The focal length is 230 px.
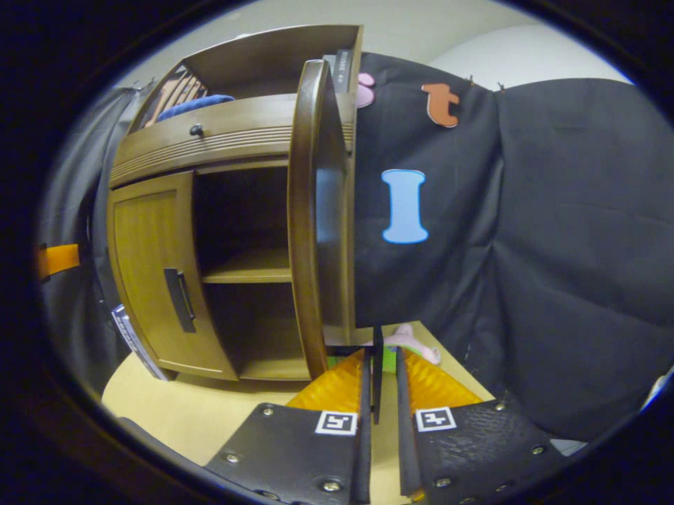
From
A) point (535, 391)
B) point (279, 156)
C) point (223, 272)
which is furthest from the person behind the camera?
point (535, 391)

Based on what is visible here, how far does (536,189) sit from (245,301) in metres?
1.172

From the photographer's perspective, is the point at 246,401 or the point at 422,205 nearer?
the point at 246,401

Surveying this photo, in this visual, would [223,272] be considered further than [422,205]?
No

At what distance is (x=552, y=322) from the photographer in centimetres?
48.7

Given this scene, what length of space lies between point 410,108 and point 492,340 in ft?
4.251

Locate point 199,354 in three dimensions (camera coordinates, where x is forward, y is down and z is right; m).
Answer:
(0.374, 0.238, -0.308)

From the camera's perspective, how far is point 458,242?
2.723 ft

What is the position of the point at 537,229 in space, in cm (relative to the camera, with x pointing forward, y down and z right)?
(57.4, -10.3, 71.3)

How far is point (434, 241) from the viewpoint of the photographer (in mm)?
828

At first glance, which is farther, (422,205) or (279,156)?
(422,205)

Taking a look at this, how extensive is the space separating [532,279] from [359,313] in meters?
0.724

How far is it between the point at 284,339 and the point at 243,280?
0.341 metres

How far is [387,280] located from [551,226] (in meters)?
0.679

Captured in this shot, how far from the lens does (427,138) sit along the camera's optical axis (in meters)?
0.752

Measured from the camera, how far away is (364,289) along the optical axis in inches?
34.72

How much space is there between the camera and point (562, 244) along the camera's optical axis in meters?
0.465

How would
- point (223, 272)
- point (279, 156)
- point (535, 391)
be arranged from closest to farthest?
point (279, 156), point (223, 272), point (535, 391)

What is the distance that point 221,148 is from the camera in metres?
0.307

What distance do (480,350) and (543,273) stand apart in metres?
0.635

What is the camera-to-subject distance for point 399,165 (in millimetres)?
783

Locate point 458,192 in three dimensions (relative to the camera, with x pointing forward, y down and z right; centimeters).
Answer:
(77.5, -27.8, 47.1)

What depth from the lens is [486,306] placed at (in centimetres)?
88.7
